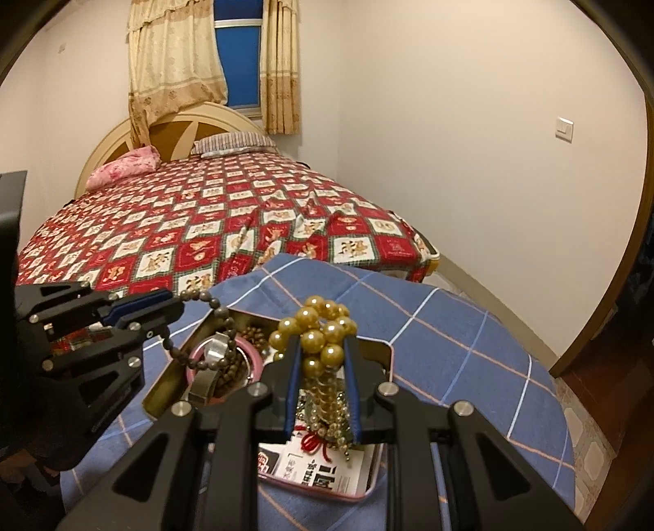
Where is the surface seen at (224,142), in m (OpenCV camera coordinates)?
(-0.707, -1.012, 1.568)

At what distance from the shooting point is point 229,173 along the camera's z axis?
41.31 inches

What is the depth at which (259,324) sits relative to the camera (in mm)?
262

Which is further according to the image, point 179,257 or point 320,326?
point 179,257

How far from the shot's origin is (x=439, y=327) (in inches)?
11.62

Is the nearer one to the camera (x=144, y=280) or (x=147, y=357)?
(x=147, y=357)

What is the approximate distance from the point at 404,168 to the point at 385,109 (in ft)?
1.599

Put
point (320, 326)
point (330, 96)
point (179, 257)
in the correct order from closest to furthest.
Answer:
point (320, 326)
point (179, 257)
point (330, 96)

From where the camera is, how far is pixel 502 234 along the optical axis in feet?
3.237

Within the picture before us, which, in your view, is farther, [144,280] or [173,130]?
[173,130]

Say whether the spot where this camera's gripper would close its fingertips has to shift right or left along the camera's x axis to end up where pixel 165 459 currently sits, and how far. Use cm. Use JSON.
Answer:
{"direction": "left", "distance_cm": 4.0}

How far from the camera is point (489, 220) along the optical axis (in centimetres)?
103.9

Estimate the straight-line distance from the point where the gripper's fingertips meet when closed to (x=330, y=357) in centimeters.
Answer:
2.2

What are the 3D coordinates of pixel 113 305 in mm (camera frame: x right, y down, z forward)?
(-135, 17, 122)

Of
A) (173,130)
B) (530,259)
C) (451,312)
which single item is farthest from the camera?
(173,130)

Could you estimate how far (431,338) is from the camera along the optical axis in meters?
0.283

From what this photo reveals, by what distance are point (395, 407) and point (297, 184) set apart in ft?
2.838

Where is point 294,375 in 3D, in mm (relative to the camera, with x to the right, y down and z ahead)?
(-9, 36, 88)

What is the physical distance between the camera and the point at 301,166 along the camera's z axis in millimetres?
1245

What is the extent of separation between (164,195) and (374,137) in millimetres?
1561

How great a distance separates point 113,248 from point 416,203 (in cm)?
162.1

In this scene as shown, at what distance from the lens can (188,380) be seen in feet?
0.673

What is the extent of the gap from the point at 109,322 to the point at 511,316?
1.465m

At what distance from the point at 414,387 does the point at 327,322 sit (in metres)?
0.171

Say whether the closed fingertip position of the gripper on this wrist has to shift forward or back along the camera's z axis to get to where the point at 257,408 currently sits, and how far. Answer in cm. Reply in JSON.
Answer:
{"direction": "back", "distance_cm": 6.0}

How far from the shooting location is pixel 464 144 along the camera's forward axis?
1.028 meters

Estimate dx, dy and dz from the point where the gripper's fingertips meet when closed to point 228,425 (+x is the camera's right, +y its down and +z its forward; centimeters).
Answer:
(-2.6, 0.4, -7.2)
